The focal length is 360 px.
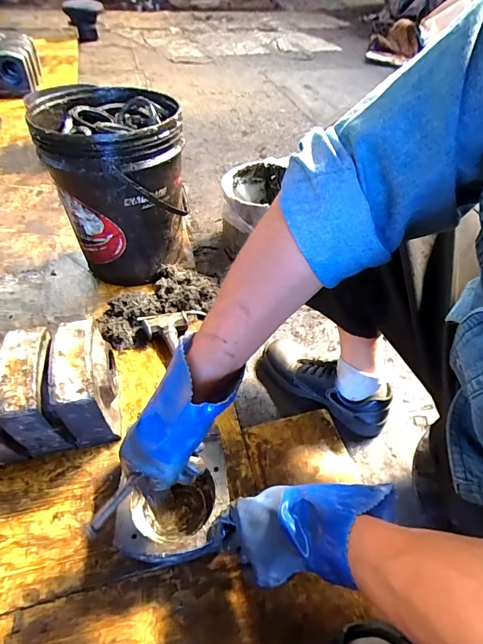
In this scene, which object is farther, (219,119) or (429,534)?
(219,119)

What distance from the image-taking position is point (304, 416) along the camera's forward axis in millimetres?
710

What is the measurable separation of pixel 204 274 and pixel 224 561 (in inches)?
25.19

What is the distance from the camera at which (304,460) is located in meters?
0.658

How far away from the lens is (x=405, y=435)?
0.701m

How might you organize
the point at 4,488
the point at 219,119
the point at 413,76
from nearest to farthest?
the point at 413,76 → the point at 4,488 → the point at 219,119

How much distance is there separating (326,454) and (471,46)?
616mm

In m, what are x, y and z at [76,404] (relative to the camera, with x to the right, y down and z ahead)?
(-0.248, 0.124, 0.537)

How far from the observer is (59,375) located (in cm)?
54.1

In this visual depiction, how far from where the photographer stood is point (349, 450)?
679 millimetres

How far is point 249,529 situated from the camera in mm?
437

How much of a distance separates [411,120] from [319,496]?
37.2 cm

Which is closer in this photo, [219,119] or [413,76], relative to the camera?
[413,76]

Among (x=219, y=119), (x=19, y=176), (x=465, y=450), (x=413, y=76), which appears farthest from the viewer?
(x=219, y=119)

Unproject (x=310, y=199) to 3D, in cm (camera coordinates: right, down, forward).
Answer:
(5.2, -9.3, 27.1)

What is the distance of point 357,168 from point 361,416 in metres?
0.512

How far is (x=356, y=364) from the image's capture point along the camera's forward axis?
0.626 meters

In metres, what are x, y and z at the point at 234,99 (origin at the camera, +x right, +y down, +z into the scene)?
(-0.051, -1.582, 2.548)

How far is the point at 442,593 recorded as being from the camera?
0.219 meters

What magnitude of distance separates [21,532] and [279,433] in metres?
0.452

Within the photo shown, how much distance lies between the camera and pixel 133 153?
71.4 centimetres

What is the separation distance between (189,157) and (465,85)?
5.250ft

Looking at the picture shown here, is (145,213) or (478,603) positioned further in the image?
(145,213)
